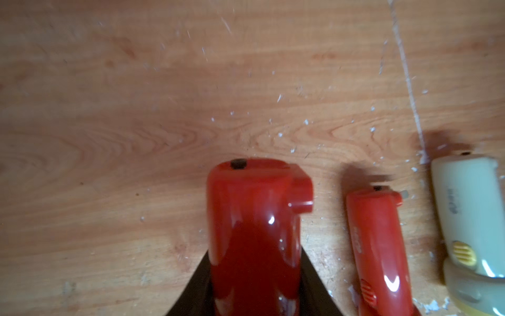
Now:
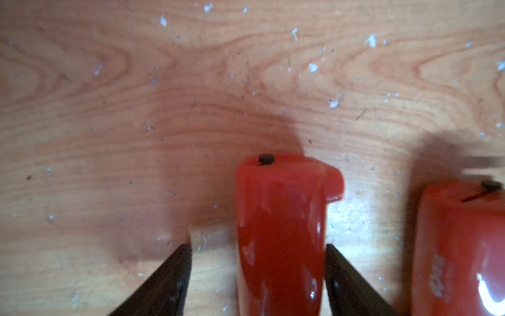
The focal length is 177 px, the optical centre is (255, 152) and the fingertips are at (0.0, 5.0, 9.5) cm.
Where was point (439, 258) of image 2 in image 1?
[355, 228]
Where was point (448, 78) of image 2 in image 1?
[347, 136]
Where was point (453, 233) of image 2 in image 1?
[359, 210]
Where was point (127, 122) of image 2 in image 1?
[191, 164]
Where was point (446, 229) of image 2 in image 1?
[356, 210]
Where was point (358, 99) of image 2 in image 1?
[304, 148]
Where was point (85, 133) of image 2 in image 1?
[170, 170]
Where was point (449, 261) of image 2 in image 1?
[358, 227]
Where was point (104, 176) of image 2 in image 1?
[175, 193]
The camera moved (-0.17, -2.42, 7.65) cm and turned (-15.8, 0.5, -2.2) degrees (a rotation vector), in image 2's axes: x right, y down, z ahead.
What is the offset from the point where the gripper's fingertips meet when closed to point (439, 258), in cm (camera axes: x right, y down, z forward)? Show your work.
Match in image 1: (355, 228)
Lens distortion: small
With the camera's turn undone = (355, 228) rotated by (15.8, -0.5, 2.2) degrees = (344, 178)
Disparity in x = 344 - 439 = -95 px
Pixels from centre = 344 - 255 = 89 px
Depth = (focal length * move right - pixels from centre * move ahead) / disparity = (177 * (-0.17) - 89 * 7.65) / (-95) = (-30.09 - 680.85) / (-95) = -710.94 / (-95) = 7.5 cm
Right of the camera: about 7.8 cm
Down from the camera: about 4.2 cm
Offset = (right, down, depth) - fingertips = (7.8, 4.2, 7.5) - (0.0, 5.0, 9.5) = (7.8, -0.8, -2.0) cm
Is that point where the fingertips would close? no
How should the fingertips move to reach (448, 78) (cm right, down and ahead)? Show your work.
Match in image 1: (347, 136)
Lens distortion: small
With the camera's turn undone = (347, 136) rotated by (15.8, -0.5, 2.2) degrees = (352, 88)
Disparity in x = 352 - 448 = -96 px
Pixels from centre = 352 - 255 = 97 px
Depth = (focal length * move right - pixels from centre * move ahead) / disparity = (177 * (-0.17) - 97 * 7.65) / (-96) = (-30.09 - 742.05) / (-96) = -772.14 / (-96) = 8.0 cm
Right of the camera: about 8.8 cm
Down from the camera: about -3.2 cm
Offset = (right, down, depth) - fingertips = (8.8, -3.2, 8.0) - (0.0, 5.0, 9.5) = (8.8, -8.2, -1.5) cm
Is that point where the fingertips would close? no
